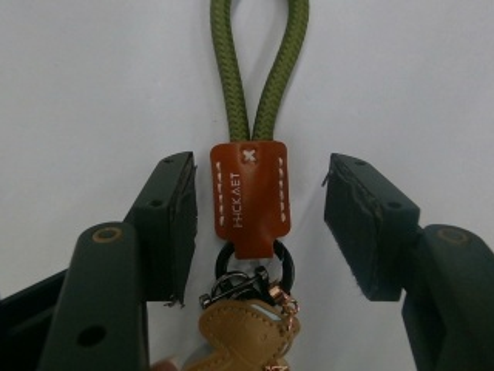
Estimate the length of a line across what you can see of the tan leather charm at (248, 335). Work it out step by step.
Real size ≈ 3.2 cm
Opposite edges: (203, 335), (295, 335)
Apparent size = 295 - 203 = 92 px
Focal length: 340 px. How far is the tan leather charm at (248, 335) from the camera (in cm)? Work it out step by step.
Depth = focal length * real size / apparent size = 340 * 3.2 / 92 = 11.8 cm
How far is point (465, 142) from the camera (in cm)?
13.1
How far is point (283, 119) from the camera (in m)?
0.122
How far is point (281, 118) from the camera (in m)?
0.122
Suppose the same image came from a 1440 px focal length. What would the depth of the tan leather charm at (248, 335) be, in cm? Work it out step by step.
Depth = focal length * real size / apparent size = 1440 * 3.2 / 92 = 50.1 cm
